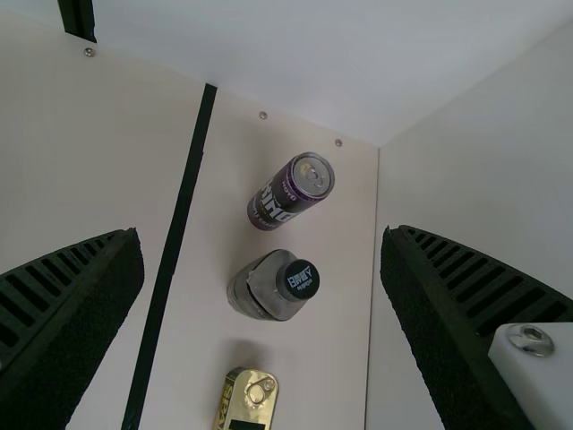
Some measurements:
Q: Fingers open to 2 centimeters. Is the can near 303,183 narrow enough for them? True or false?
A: False.
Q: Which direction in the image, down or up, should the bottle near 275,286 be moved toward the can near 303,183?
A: Up.
